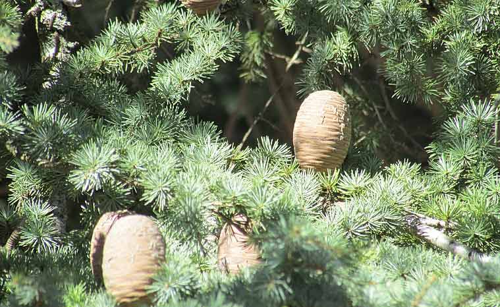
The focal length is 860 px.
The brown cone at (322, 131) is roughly 0.058 meters across.
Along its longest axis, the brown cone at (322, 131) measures 0.083 meters.
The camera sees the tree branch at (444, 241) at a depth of 0.839 meters.
